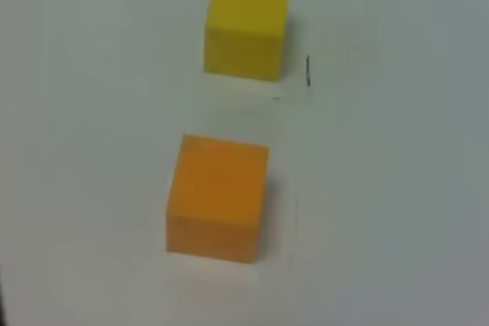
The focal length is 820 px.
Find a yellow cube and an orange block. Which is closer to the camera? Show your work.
Yellow cube: pixel (245, 25), depth ≈ 42.2 cm
Orange block: pixel (218, 183), depth ≈ 36.7 cm
Compare the depths: 36.7 < 42.2
Answer: orange block
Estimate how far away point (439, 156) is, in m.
0.433
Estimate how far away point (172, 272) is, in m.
0.383
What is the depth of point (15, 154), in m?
0.414
